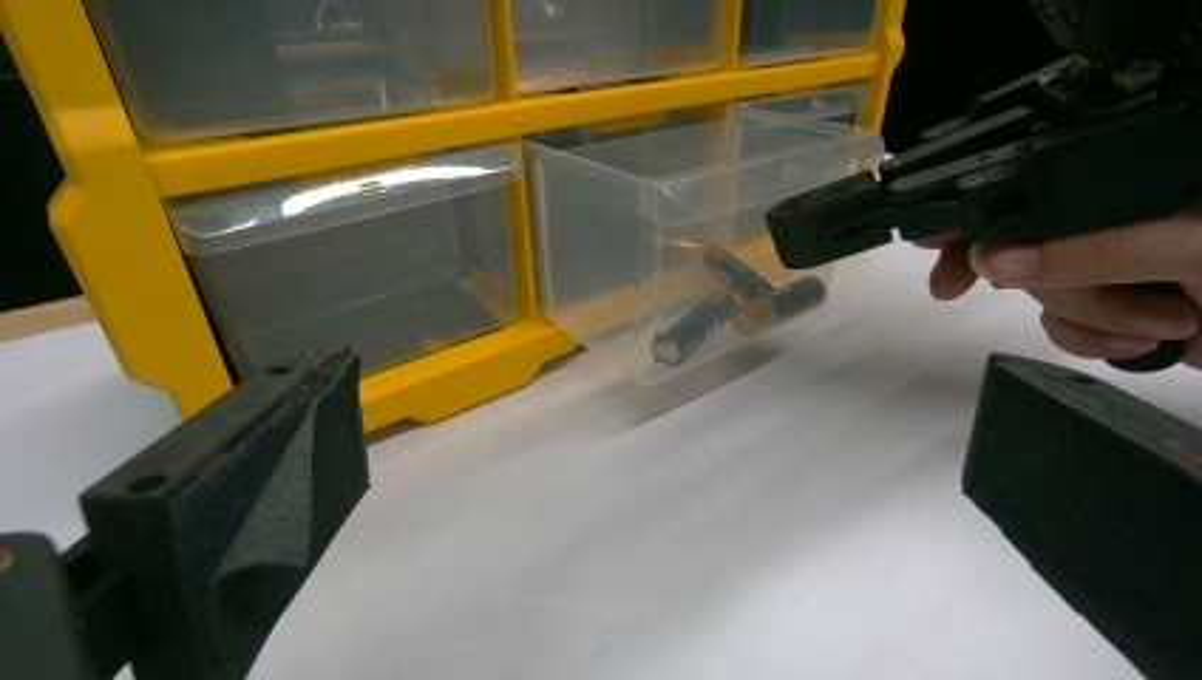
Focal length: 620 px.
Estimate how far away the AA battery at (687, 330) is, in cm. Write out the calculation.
Physical size ≈ 3.6 cm
Opposite edges: (658, 360), (724, 294)
Apparent size = √((724 - 658)² + (360 - 294)²) = 93 px
Distance from the camera = focal length · physical size / apparent size = 620 · 3.6 / 93 = 24.0 cm
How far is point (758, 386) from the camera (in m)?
0.281
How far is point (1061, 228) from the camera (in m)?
0.181
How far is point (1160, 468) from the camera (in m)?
0.063
